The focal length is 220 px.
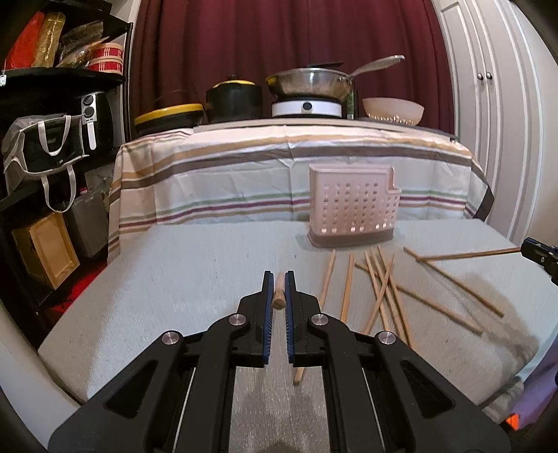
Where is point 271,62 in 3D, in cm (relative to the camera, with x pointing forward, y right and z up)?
(86.1, -3.7, 82.7)

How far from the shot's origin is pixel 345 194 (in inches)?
14.37

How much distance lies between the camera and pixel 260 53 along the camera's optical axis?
83.4 cm

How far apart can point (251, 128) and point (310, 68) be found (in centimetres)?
26.9

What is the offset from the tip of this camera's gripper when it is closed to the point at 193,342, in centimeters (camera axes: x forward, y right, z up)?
(-6.7, -3.0, -0.7)

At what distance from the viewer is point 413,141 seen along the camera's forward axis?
0.500 meters

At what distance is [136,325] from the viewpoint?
217mm

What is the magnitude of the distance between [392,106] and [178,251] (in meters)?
0.722

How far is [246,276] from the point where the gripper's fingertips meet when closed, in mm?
207

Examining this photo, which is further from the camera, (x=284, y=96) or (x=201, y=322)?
(x=284, y=96)

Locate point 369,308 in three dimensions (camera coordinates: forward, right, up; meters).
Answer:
(0.251, 0.120, -0.110)

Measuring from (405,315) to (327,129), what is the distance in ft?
1.650

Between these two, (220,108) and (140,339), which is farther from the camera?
(220,108)

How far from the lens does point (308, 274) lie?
0.326 m

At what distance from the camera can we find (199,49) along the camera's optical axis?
0.781 metres

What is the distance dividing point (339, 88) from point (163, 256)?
27.37 inches

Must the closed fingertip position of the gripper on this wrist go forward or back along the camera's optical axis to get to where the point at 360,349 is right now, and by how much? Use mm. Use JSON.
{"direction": "back", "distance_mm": 69}

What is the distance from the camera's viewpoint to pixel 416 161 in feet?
1.701

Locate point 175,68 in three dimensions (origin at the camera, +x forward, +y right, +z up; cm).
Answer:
(82.9, -55.9, 84.4)

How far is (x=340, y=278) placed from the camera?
313mm

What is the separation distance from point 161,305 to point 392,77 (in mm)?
1333

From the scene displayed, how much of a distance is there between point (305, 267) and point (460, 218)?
59.7 cm

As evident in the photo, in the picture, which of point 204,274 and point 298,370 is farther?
point 204,274

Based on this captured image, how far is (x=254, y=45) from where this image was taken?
0.821m

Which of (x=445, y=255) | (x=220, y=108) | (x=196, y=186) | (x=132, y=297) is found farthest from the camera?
(x=220, y=108)

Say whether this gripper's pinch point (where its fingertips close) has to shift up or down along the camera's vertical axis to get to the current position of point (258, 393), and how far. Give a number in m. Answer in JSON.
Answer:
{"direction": "down", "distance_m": 0.124}

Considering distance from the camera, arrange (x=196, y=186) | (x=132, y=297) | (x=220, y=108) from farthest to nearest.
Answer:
1. (x=220, y=108)
2. (x=196, y=186)
3. (x=132, y=297)
